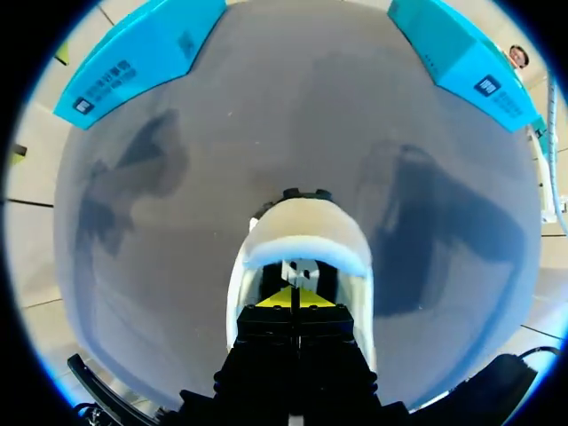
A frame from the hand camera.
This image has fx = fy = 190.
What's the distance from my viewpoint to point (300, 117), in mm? about 184 mm
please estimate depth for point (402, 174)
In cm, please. about 18.4 cm
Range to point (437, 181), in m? about 0.185 m
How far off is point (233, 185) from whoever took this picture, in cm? about 18.0 cm
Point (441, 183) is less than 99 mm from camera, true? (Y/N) N
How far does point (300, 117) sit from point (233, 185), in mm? about 102 mm
